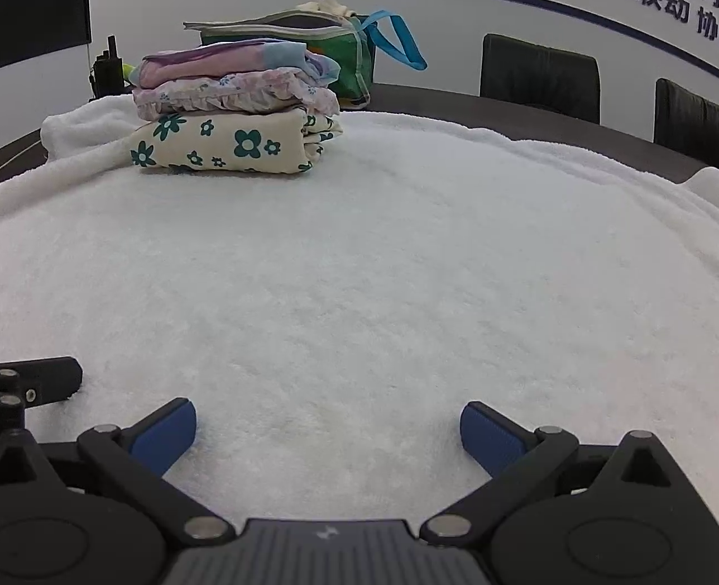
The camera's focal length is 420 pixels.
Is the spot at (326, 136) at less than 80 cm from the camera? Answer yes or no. yes
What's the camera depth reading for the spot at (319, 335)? around 19.1 cm
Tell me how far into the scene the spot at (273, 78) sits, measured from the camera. around 30.0 cm
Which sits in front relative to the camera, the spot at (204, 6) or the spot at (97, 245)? the spot at (97, 245)
